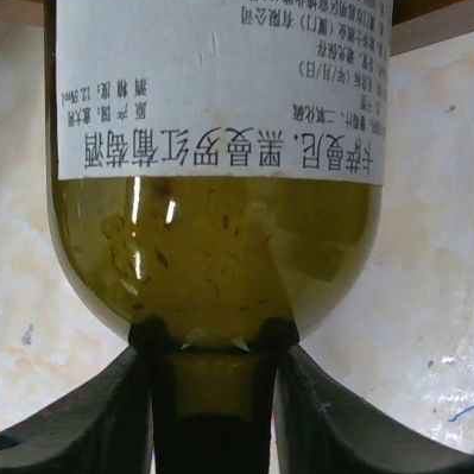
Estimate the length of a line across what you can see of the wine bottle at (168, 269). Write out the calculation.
Physical size ≈ 6.1 cm
Opposite edges: (64, 269), (360, 269)
Apparent size = 360 − 64 = 296 px
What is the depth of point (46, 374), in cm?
23.2
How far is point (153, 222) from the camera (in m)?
0.091
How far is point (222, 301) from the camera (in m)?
0.097
